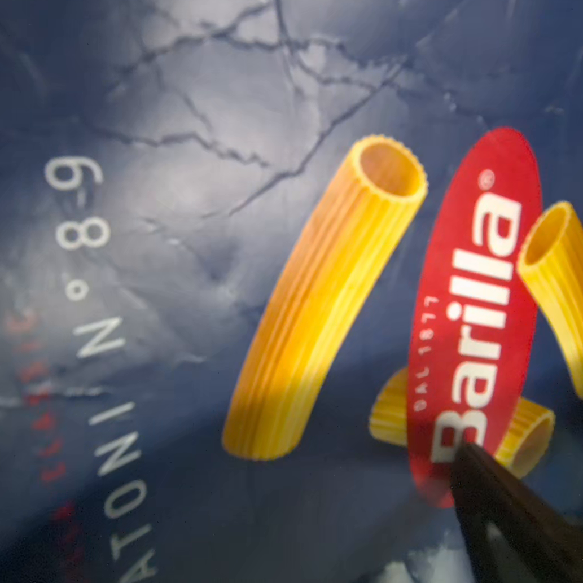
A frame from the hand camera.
To aim the arm at the long dark-blue cardboard spaghetti box at (x=285, y=210), jog it 0 cm to the right and 6 cm up.
